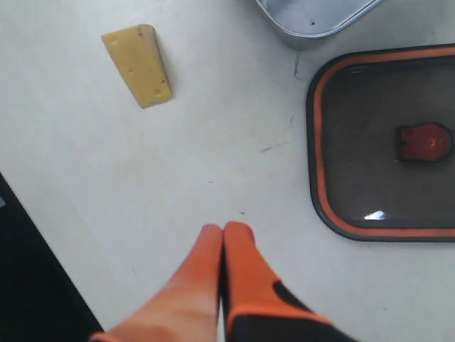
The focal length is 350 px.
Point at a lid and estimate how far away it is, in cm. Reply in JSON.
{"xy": [370, 142], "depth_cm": 29.4}
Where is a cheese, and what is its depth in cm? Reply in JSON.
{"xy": [138, 64], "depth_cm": 30.1}
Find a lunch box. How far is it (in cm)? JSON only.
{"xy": [313, 17], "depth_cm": 30.6}
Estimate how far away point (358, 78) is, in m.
0.297
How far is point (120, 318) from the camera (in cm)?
31.9
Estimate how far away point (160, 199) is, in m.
0.320
